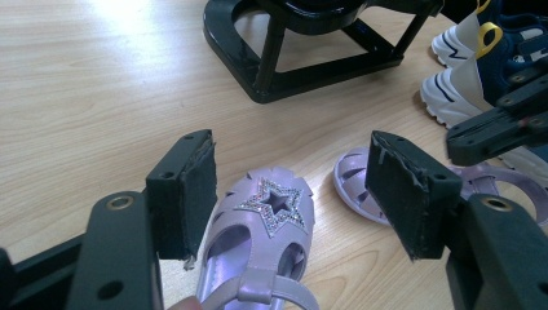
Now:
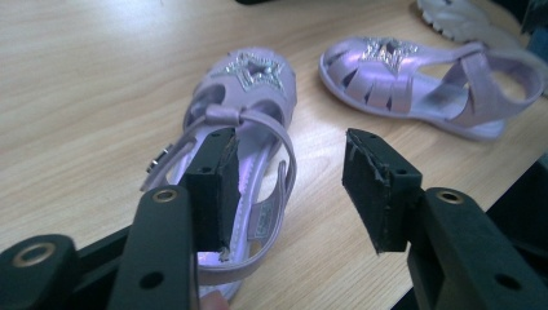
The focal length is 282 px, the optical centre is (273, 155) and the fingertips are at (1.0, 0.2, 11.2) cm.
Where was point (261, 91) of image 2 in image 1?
[285, 233]
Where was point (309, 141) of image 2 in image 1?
[325, 258]
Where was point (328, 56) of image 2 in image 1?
[344, 168]
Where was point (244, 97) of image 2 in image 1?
[270, 247]
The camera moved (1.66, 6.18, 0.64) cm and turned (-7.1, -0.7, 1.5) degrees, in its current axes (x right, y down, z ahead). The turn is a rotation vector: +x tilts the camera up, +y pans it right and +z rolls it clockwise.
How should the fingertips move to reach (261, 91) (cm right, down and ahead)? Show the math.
In image 1: (285, 233)
Lens distortion: small
Without the rotation = (285, 233) rotated by (7.1, 0.7, -1.5) degrees = (290, 196)
Parallax in y = 196 - 91 = 105 px
Pixels from centre = 196 - 155 = 41 px
Depth = (focal length * move down - pixels from centre * move ahead) / parallax = (282 * 6.18 - 41 * 0.64) / 105 = (1742.76 - 26.24) / 105 = 1716.52 / 105 = 16.3 cm
Right of the camera = (x - centre x) * depth / focal length = (261 - 273) * 16.3 / 282 = -0.7 cm
Down from the camera = (y - centre y) * depth / focal length = (91 - 155) * 16.3 / 282 = -3.7 cm
From the fingertips = (right, down, depth) - fingertips = (-0.7, -3.7, 16.3) - (1.0, 0.2, 11.2) = (-1.7, -3.9, 5.1) cm
Between the fingers? no
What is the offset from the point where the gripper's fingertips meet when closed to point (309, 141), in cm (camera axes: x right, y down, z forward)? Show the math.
In image 1: (325, 258)
Lens distortion: small
Without the rotation = (325, 258) rotated by (7.1, 0.7, -1.5) degrees = (329, 219)
Parallax in y = 219 - 141 = 78 px
Pixels from centre = 219 - 155 = 64 px
Depth = (focal length * move down - pixels from centre * move ahead) / parallax = (282 * 6.18 - 64 * 0.64) / 78 = (1742.76 - 40.96) / 78 = 1701.8 / 78 = 21.8 cm
Right of the camera = (x - centre x) * depth / focal length = (309 - 273) * 21.8 / 282 = 2.8 cm
Down from the camera = (y - centre y) * depth / focal length = (141 - 155) * 21.8 / 282 = -1.1 cm
From the fingertips = (right, down, depth) - fingertips = (2.8, -1.1, 21.8) - (1.0, 0.2, 11.2) = (1.8, -1.3, 10.6) cm
Between the fingers? no
